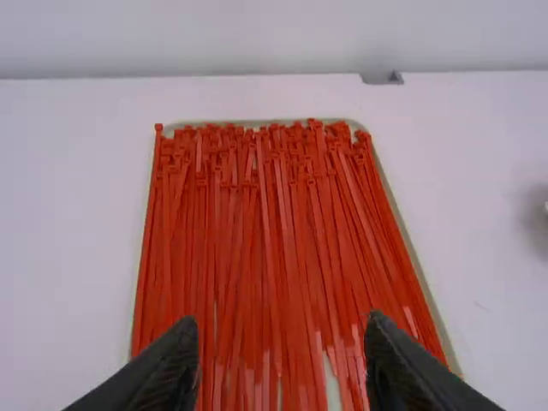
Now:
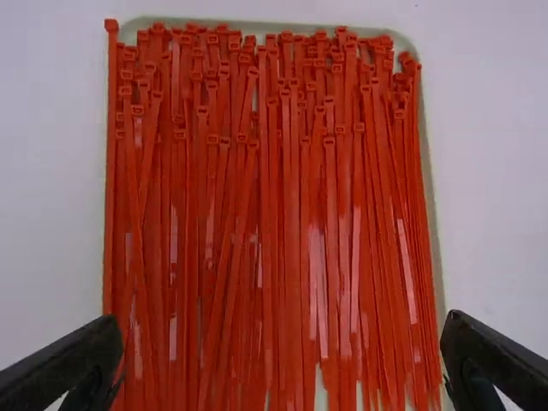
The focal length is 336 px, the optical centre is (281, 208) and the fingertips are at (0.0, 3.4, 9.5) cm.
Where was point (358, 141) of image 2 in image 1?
[332, 180]
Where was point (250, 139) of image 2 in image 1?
[252, 183]
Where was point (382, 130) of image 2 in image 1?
[349, 172]
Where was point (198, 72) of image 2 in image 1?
[214, 147]
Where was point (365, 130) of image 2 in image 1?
[336, 173]
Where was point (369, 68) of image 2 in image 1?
[333, 139]
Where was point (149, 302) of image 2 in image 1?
[173, 300]
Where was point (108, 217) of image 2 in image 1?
[145, 236]
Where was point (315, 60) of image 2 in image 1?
[295, 137]
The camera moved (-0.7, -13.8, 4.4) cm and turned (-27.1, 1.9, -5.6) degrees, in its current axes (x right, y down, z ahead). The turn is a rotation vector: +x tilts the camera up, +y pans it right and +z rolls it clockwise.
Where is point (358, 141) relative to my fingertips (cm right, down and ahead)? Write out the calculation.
Same point in image 1: (332, 180)
Lens distortion: small
Without the rotation = (332, 180) rotated by (27.1, -1.9, 5.6) degrees = (340, 6)
Disparity in y = 6 - 141 = -135 px
Pixels from centre = 6 - 208 = -202 px
Depth = (focal length × move down - pixels from centre × move ahead) / disparity = (336 × (-13.8) - (-202) × 4.4) / (-135) = (-4636.8 - (-888.8)) / (-135) = -3748 / (-135) = 27.8 cm
Right of the camera = (x - centre x) × depth / focal length = (358 - 281) × 27.8 / 336 = 6.4 cm
Down from the camera = (y - centre y) × depth / focal length = (141 - 208) × 27.8 / 336 = -5.5 cm
Offset = (right, down, depth) - fingertips = (6.4, -5.5, 27.8) - (0.0, 3.4, 9.5) = (6.4, -8.9, 18.3) cm
Between the fingers? no
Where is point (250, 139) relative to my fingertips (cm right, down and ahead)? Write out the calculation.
Same point in image 1: (252, 183)
Lens distortion: small
Without the rotation = (252, 183) rotated by (27.1, -1.9, 5.6) degrees = (246, -1)
Disparity in y = -1 - 139 = -140 px
Pixels from centre = -1 - 208 = -209 px
Depth = (focal length × move down - pixels from centre × move ahead) / disparity = (336 × (-13.8) - (-209) × 4.4) / (-140) = (-4636.8 - (-919.6)) / (-140) = -3717.2 / (-140) = 26.6 cm
Right of the camera = (x - centre x) × depth / focal length = (250 - 281) × 26.6 / 336 = -2.5 cm
Down from the camera = (y - centre y) × depth / focal length = (139 - 208) × 26.6 / 336 = -5.5 cm
Offset = (right, down, depth) - fingertips = (-2.5, -5.5, 26.6) - (0.0, 3.4, 9.5) = (-2.5, -8.9, 17.1) cm
Between the fingers? no
